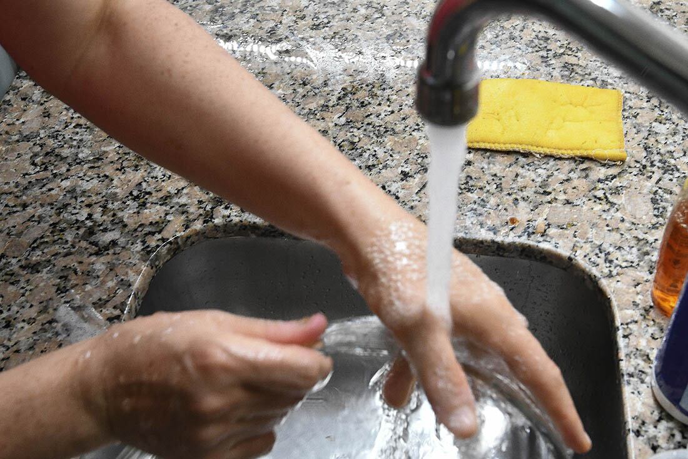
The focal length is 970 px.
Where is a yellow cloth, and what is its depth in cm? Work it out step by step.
Location: (549, 120)
Edges: (479, 113), (622, 127)
Span in the image = √((622 − 479)² + (127 − 113)²) = 144 px
True span ≈ 11.5 cm
Depth = focal length × true span ÷ span in the image = 970 × 11.5 ÷ 144 = 77.5 cm
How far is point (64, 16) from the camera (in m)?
0.627
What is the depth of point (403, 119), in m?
0.803
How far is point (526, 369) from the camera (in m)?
0.560
